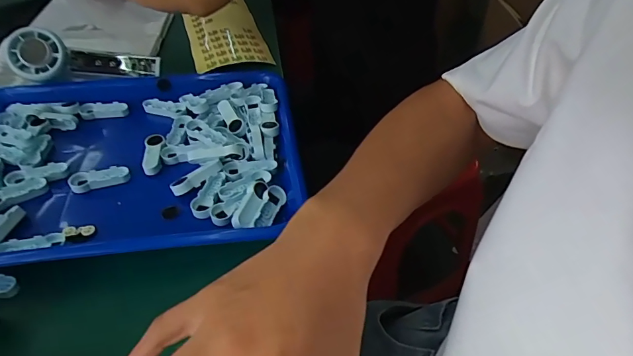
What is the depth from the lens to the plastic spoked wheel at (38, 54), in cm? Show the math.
Opposite edges: (0, 52), (67, 52)
Real span across the view: about 7.3 cm
Span in pixels = 67 - 0 = 67 px
Focal length: about 420 px
Depth = focal length * real span / span in pixels = 420 * 7.3 / 67 = 45.8 cm
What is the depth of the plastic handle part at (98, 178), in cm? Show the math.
Opposite edges: (68, 185), (129, 171)
Real span across the view: about 5.7 cm
Span in pixels = sqrt((129 - 68)^2 + (185 - 171)^2) = 63 px
Depth = focal length * real span / span in pixels = 420 * 5.7 / 63 = 38.0 cm
